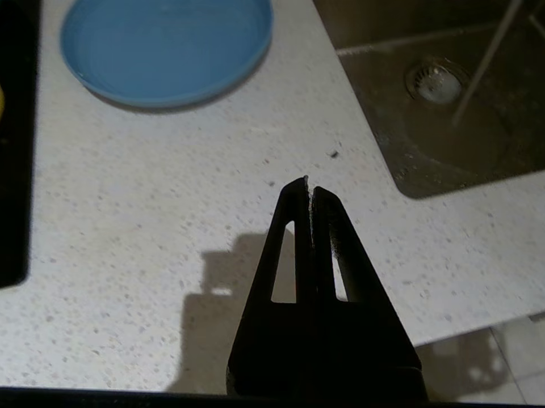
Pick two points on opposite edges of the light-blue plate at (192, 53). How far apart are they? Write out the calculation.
Physical size ≈ 18.3 cm
Edge pixels: (62, 53), (264, 53)
Apparent size = 264 - 62 = 202 px
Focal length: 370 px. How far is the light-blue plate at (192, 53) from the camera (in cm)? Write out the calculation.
Distance from the camera = focal length · physical size / apparent size = 370 · 18.3 / 202 = 33.5 cm
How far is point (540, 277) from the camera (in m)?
0.267
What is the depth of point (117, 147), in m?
0.319
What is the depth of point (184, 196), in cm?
29.7
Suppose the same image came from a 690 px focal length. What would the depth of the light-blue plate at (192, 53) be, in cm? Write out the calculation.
Distance from the camera = focal length · physical size / apparent size = 690 · 18.3 / 202 = 62.5 cm
